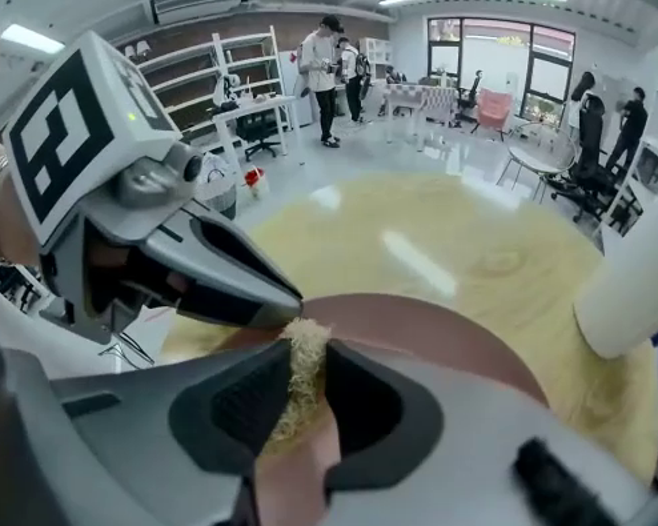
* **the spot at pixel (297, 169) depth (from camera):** 228 cm
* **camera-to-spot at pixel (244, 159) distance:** 262 cm
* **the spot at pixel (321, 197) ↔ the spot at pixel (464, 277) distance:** 22 cm
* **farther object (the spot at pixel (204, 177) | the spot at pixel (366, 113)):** the spot at pixel (366, 113)
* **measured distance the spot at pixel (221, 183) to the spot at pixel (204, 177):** 14 cm
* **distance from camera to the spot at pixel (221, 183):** 126 cm
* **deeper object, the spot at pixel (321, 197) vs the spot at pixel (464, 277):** the spot at pixel (321, 197)
